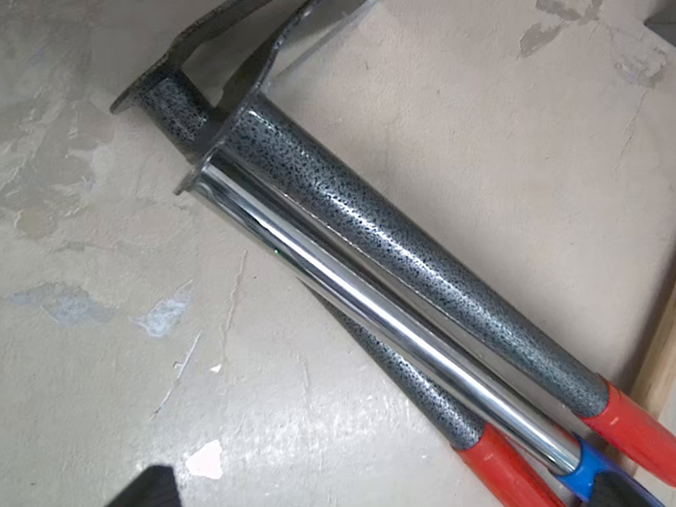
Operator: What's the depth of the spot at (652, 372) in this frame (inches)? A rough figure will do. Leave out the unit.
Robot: 12
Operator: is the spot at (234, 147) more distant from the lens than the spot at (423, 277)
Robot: No.
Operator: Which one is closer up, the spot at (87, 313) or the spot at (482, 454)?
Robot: spot at (87, 313)
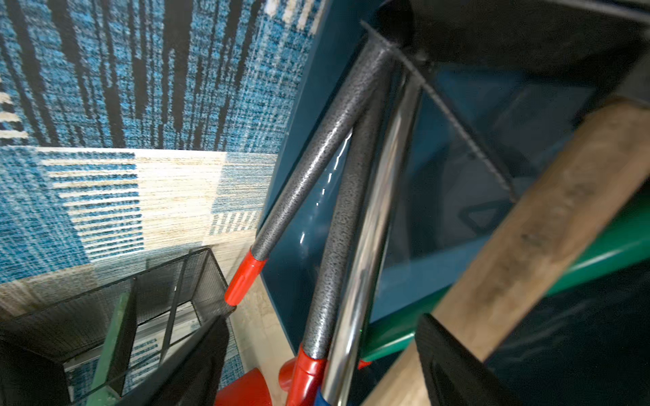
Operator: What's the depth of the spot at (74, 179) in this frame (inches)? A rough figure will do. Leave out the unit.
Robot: 8
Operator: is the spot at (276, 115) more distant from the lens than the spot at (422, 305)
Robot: Yes.
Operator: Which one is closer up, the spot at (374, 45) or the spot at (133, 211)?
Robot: spot at (374, 45)
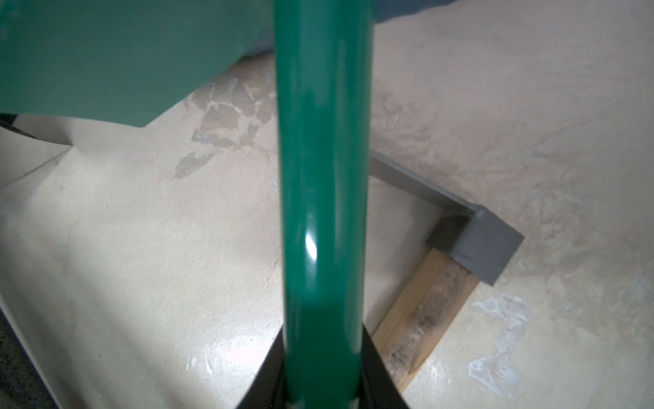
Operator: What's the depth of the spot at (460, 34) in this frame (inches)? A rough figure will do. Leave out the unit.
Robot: 6
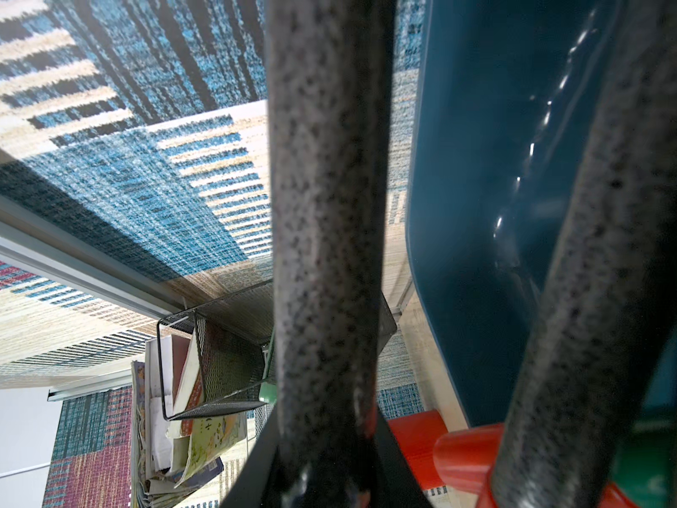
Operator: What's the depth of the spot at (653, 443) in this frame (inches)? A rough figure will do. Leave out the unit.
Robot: 3
